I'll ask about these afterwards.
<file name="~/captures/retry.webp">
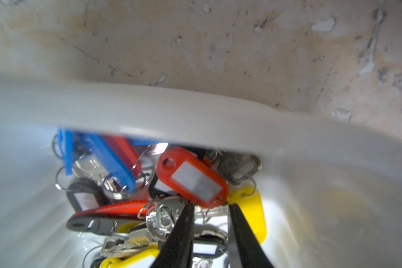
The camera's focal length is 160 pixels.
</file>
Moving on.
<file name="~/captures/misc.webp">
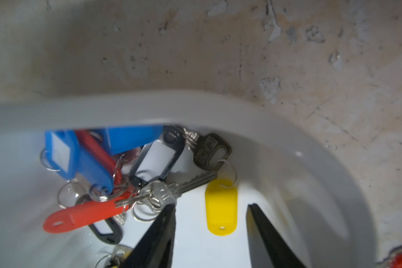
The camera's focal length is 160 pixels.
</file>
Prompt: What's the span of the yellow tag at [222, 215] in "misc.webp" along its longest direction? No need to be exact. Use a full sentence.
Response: The estimated length of the yellow tag at [222, 215] in "misc.webp" is 40 millimeters.

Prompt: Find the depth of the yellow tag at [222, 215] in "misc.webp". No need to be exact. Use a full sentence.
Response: Seen from the camera, the yellow tag at [222, 215] in "misc.webp" lies at a depth of 110 millimeters.

